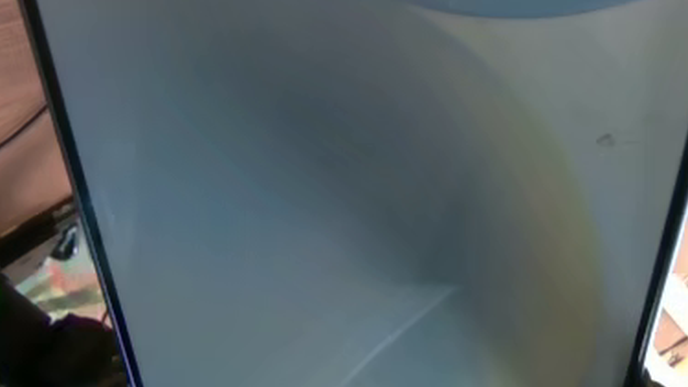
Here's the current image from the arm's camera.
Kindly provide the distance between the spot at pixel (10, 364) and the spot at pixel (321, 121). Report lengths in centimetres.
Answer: around 53.5 cm
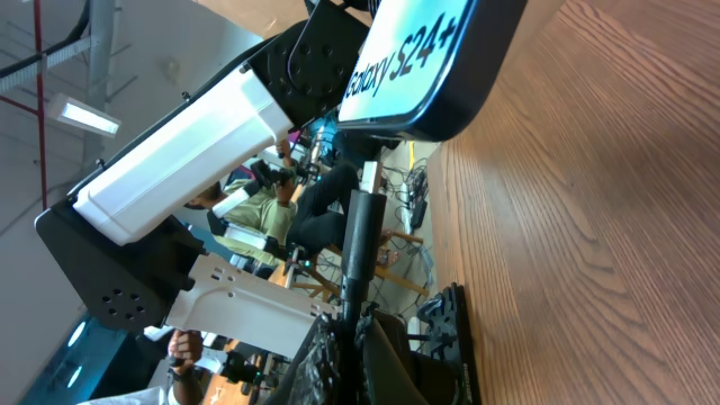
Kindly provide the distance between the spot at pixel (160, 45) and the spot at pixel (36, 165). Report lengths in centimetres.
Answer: around 166.8 cm
